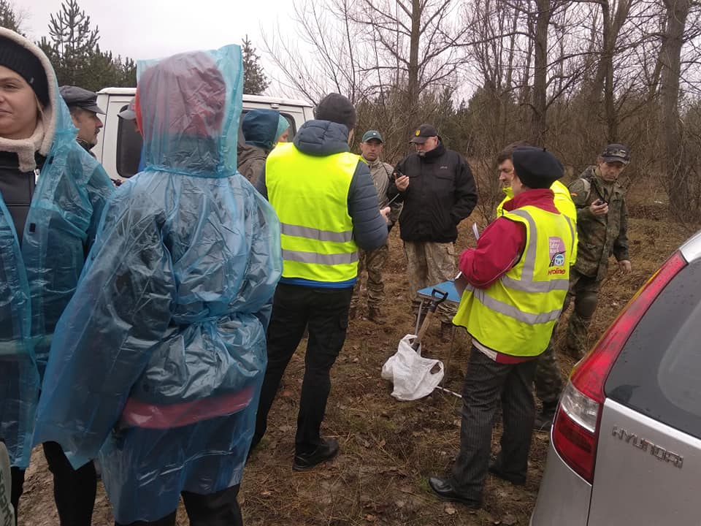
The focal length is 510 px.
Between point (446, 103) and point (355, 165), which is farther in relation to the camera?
point (446, 103)

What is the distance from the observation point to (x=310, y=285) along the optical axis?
2734 millimetres

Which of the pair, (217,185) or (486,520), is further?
(486,520)

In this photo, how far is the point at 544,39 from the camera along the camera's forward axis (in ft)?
26.5

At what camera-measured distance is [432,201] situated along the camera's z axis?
16.3 ft

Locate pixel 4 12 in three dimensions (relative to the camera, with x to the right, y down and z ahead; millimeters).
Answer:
(-17928, -12968, 26438)

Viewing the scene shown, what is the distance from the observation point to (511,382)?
114 inches

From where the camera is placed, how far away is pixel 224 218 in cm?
165

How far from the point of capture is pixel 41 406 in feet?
4.99

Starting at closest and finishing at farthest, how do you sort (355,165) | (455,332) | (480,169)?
(355,165) < (455,332) < (480,169)

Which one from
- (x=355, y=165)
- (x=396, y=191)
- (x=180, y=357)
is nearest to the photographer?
(x=180, y=357)

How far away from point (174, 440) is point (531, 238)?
178 centimetres

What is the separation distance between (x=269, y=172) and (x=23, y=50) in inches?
49.9

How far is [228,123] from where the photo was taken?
5.52 feet

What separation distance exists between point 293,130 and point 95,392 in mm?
4220

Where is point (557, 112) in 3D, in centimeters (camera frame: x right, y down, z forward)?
(359, -260, 884)

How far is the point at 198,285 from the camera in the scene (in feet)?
5.08

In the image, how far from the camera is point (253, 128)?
3.68m

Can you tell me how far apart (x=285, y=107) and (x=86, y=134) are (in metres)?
1.93

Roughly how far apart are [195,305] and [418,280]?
4.00 m

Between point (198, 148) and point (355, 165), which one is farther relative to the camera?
point (355, 165)

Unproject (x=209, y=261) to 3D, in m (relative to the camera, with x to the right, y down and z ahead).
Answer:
(-0.44, -0.01, 1.58)

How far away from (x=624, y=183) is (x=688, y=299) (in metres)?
9.01
